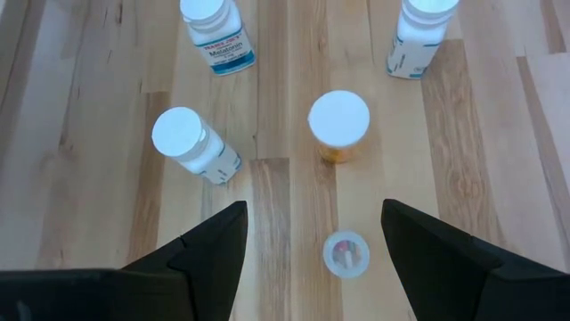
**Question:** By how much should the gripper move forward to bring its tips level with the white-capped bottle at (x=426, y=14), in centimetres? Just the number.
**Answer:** 14.0

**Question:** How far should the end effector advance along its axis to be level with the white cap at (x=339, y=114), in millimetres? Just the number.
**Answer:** 120

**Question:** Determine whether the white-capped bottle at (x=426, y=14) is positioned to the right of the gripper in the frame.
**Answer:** yes

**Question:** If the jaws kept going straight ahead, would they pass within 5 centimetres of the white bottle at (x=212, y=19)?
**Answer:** no

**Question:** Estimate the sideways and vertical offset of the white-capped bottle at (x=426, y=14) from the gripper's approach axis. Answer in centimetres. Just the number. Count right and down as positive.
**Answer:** 9.2, -8.7

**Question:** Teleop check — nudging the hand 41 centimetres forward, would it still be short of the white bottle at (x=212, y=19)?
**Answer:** no

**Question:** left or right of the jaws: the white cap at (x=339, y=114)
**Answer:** right

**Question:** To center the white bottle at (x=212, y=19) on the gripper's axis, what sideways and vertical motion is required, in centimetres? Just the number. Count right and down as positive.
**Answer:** -7.4, -8.7

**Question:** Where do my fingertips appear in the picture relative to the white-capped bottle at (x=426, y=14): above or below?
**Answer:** below

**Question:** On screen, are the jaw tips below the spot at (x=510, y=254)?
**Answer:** no

